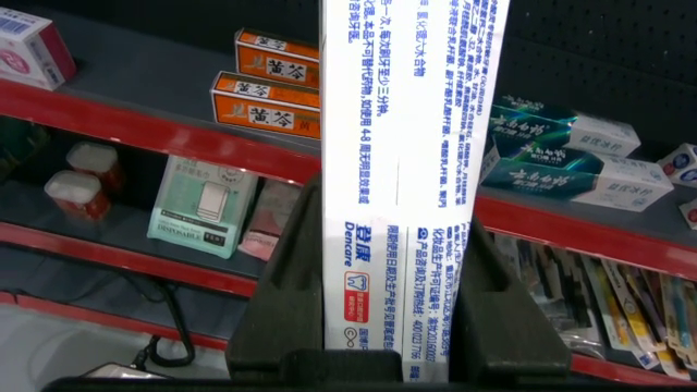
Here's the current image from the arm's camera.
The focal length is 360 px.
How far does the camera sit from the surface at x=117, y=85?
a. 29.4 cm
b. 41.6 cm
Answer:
b.
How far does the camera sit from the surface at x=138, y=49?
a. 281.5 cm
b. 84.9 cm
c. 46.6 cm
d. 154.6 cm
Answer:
c.
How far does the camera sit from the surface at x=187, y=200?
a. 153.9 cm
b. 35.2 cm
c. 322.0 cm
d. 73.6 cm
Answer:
d.
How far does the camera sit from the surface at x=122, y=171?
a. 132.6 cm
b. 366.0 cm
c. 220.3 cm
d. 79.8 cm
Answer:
d.
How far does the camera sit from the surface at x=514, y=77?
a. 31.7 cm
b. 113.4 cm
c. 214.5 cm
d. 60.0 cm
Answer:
d.
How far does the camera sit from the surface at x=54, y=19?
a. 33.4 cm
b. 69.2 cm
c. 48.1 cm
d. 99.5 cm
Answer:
c.
